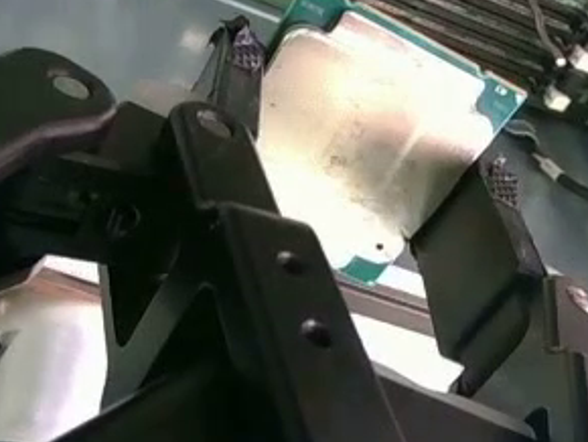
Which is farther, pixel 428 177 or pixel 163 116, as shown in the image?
pixel 428 177

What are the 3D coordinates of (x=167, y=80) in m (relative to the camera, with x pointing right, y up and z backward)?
(-0.041, 0.046, -0.257)

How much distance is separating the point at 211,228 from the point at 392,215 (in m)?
0.072

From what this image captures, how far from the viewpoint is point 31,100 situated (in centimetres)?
9.9

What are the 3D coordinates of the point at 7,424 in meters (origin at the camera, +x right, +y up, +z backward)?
(-0.141, -0.099, -0.399)

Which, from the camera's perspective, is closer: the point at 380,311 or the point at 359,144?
the point at 359,144

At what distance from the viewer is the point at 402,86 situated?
14.8cm

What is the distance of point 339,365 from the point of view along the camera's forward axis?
7.8cm

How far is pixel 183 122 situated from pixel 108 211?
0.054ft

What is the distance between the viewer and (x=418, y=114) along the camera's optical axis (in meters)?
0.149

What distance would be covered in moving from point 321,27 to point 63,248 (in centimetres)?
6.4

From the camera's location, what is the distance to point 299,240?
9.4cm

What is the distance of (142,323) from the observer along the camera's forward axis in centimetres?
10.6

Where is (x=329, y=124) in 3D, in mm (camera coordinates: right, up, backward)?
(7, 18, -149)

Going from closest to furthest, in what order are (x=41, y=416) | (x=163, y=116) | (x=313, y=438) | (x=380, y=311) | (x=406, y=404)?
(x=313, y=438)
(x=406, y=404)
(x=163, y=116)
(x=380, y=311)
(x=41, y=416)

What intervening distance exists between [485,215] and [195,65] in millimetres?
152

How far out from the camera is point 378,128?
150 mm

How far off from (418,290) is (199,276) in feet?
0.430

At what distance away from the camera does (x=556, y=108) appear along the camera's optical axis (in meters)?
0.327

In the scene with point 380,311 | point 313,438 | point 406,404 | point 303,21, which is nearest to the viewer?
point 313,438

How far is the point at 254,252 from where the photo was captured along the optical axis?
0.288 feet

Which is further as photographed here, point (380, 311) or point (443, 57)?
point (380, 311)
